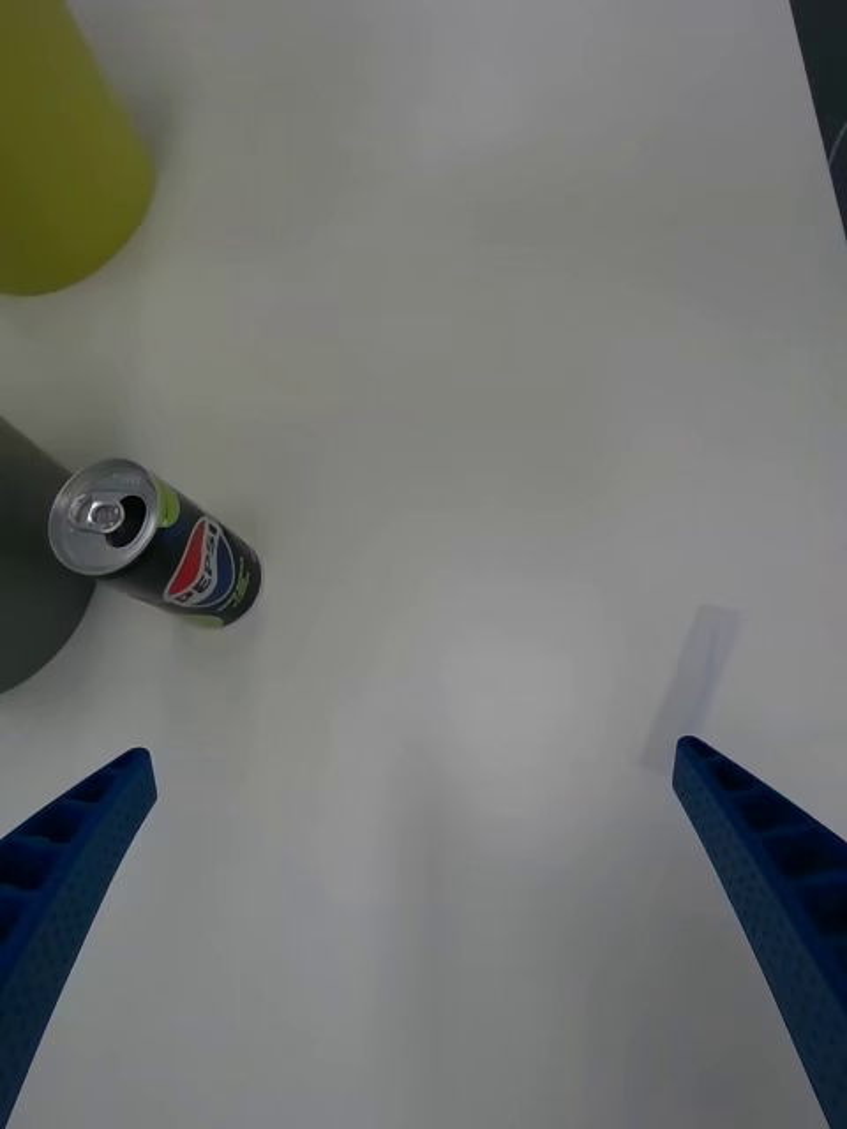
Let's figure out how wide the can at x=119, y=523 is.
Approx. 5.0 centimetres.
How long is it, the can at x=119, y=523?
Approx. 11.0 centimetres.
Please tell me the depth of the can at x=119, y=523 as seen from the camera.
Approx. 28.8 centimetres.
